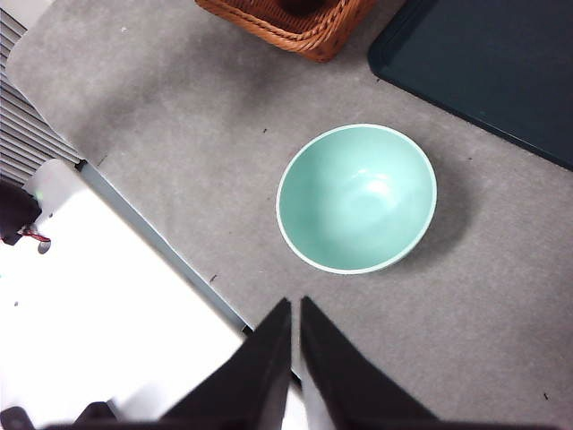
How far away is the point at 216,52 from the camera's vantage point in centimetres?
47.9

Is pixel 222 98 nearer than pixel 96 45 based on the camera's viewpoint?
Yes

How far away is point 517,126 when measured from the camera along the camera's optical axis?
32.6 centimetres

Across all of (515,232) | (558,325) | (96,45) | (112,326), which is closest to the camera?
(558,325)

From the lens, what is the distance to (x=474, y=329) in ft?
0.961

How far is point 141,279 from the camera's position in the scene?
40.8cm

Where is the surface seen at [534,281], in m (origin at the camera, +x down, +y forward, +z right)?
(0.049, 0.290, 0.172)

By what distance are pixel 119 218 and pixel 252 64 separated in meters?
0.225

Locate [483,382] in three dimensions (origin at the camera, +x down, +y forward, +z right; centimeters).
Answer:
(11.6, 28.0, 13.1)

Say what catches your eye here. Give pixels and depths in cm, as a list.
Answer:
- tray (483, 63): 35.5 cm
- basket (295, 21): 44.3 cm

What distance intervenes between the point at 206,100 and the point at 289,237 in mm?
223

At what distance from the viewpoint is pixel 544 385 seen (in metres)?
0.268

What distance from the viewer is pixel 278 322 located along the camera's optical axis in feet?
0.339

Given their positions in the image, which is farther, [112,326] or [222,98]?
[222,98]

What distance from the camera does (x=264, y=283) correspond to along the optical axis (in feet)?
1.184

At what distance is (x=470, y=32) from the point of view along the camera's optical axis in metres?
0.370

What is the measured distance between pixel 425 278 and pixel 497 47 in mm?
214

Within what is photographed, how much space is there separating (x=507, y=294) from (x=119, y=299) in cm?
35.0
